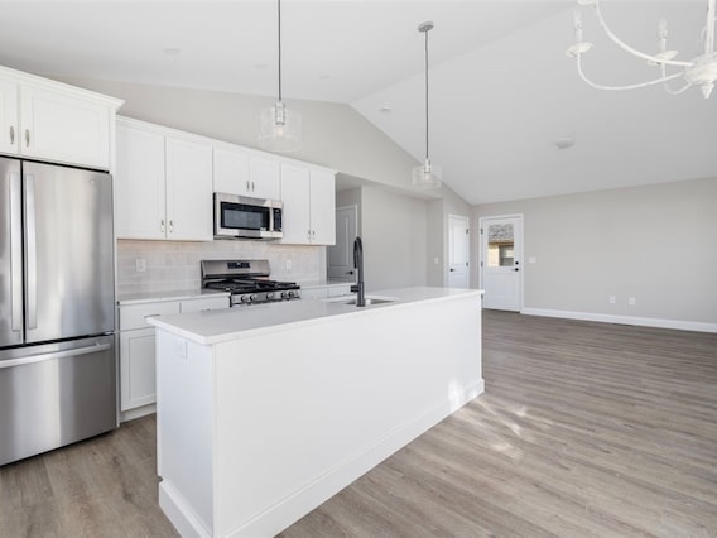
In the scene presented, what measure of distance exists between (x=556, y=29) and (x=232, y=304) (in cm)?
403

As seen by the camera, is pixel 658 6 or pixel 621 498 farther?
pixel 658 6

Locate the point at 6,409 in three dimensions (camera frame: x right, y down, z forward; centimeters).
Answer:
(-205, 82, 212)

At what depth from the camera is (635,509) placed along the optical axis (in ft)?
5.91

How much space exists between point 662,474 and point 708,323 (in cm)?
518

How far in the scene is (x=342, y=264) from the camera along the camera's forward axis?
620 centimetres

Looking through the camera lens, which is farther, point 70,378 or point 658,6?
point 658,6

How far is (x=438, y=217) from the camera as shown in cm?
730

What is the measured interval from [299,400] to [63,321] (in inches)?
67.5

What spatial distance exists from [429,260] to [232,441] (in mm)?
6264

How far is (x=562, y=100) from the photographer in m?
4.59

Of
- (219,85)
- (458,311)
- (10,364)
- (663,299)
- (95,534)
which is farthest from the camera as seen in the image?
(663,299)

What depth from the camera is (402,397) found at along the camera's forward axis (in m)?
2.42

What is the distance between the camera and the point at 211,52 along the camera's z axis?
2884mm

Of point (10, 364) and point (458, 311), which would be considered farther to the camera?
point (458, 311)

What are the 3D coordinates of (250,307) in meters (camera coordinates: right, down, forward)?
(-0.64, 0.23, 2.17)

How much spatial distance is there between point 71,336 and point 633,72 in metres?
5.62

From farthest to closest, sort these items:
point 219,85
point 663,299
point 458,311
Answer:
point 663,299 > point 219,85 > point 458,311

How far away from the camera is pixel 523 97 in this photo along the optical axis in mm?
4663

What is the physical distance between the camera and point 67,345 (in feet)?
7.68

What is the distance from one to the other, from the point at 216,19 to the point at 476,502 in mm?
3283

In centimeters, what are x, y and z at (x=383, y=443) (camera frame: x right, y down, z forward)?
(15, 106, 224)

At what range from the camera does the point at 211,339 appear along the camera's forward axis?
1.41 metres
